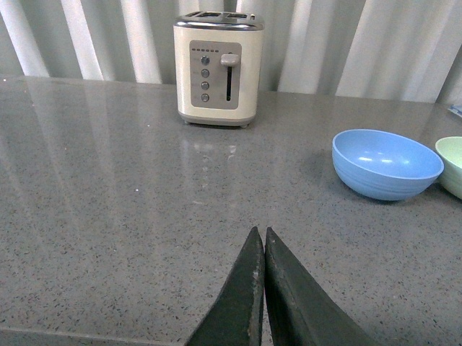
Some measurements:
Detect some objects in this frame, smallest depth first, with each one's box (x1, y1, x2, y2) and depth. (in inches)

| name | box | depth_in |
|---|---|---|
| light green bowl | [435, 136, 462, 199] | 16.7 |
| blue bowl | [332, 129, 444, 200] | 16.9 |
| cream toaster | [174, 12, 264, 127] | 18.4 |
| white curtain | [0, 0, 462, 104] | 27.9 |

